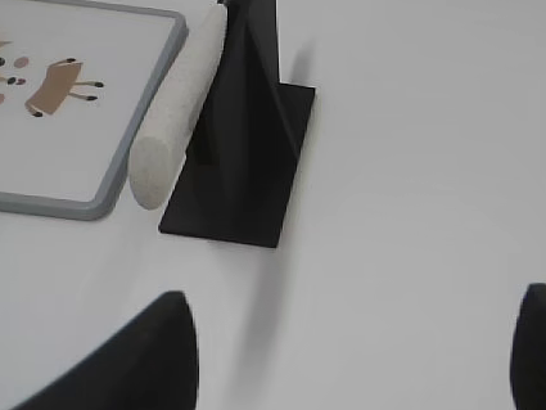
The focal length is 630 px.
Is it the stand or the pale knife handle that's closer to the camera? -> pale knife handle
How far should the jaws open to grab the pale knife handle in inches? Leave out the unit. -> 0.8
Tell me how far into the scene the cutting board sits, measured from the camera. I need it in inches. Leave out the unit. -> 18.4
